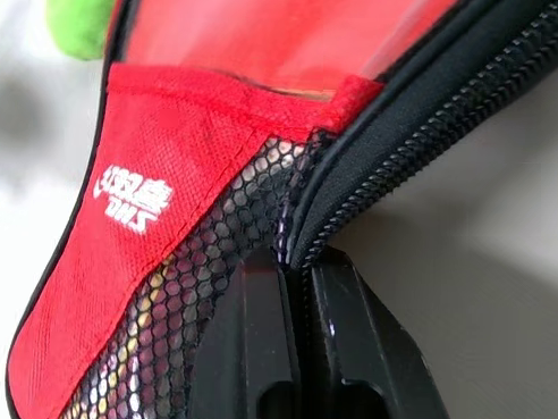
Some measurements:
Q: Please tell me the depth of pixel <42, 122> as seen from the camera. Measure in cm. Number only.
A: 24.6
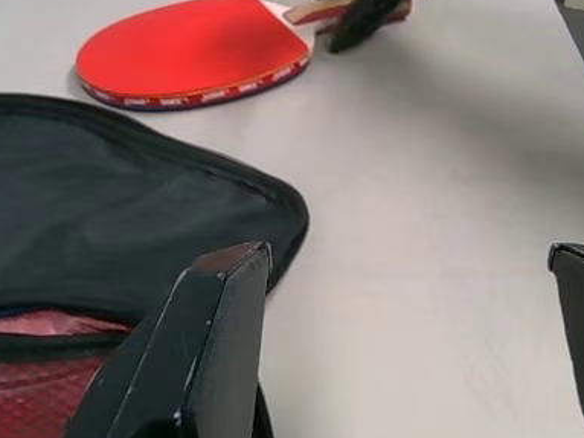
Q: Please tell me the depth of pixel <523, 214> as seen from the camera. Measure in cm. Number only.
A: 29.2
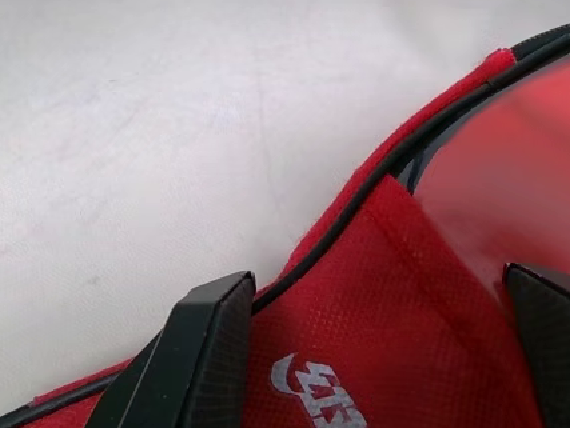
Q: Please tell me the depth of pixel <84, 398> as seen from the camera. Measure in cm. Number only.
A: 10.4
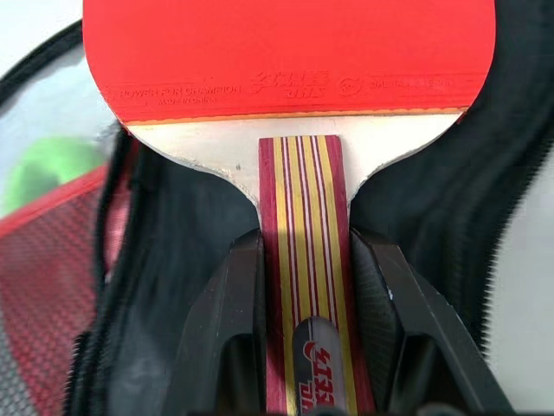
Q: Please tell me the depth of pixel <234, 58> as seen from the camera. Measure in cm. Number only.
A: 11.1
